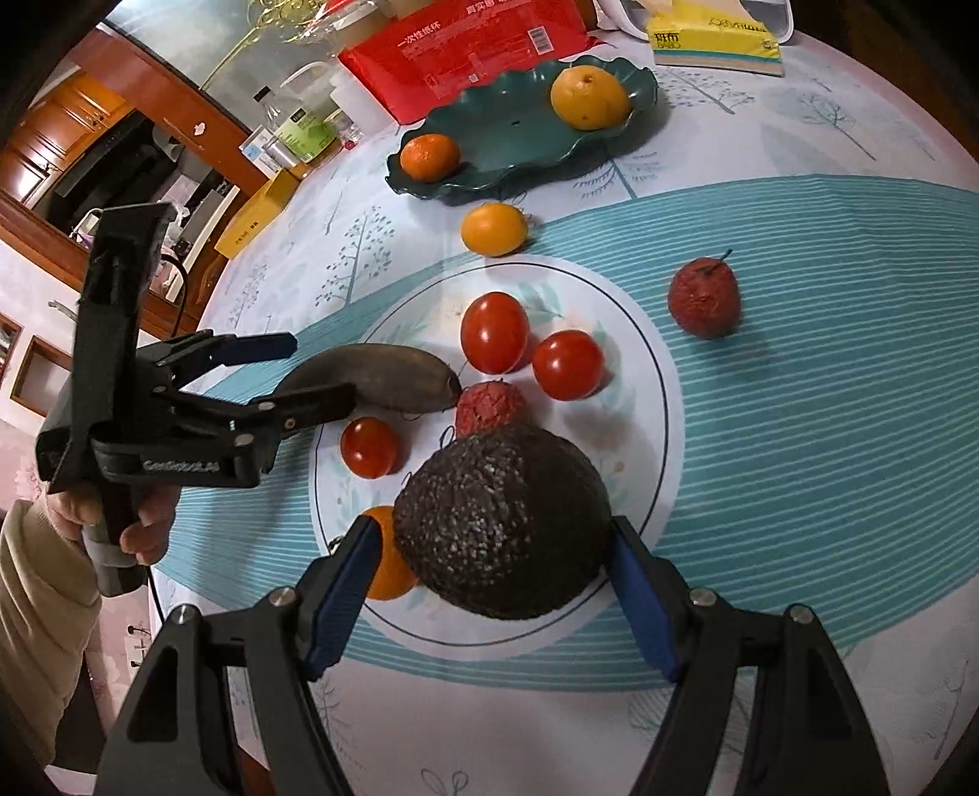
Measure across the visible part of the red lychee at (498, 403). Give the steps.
Actual size ≈ 2.7 cm
Opposite edges: (455, 413), (525, 398)
Apparent size = sqrt((525 - 455)^2 + (413 - 398)^2) = 72 px
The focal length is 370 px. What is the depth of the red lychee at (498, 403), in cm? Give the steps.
Depth = focal length * actual size / apparent size = 370 * 2.7 / 72 = 13.9 cm
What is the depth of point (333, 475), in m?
0.20
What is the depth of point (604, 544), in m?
0.10
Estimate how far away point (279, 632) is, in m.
0.06
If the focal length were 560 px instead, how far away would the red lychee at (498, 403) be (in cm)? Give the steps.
Depth = focal length * actual size / apparent size = 560 * 2.7 / 72 = 21.0 cm
